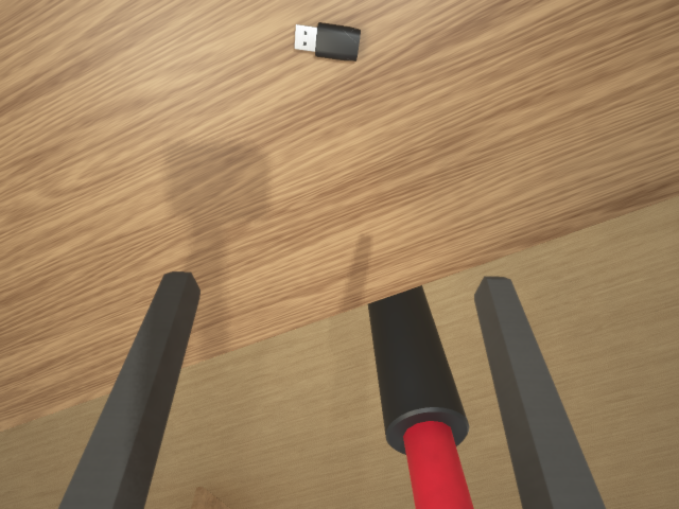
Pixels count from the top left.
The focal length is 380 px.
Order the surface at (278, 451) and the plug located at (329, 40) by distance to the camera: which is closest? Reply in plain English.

That's the plug located at (329, 40).

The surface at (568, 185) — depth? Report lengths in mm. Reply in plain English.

Roughly 275 millimeters.

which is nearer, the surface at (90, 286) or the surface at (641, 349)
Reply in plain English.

Should be the surface at (90, 286).

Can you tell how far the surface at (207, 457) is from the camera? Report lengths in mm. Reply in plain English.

Looks like 2170 millimeters.

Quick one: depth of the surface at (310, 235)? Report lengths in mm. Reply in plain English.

The surface at (310, 235) sits about 293 millimeters away.

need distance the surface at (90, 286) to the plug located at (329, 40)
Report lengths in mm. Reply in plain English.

Just about 266 millimeters.

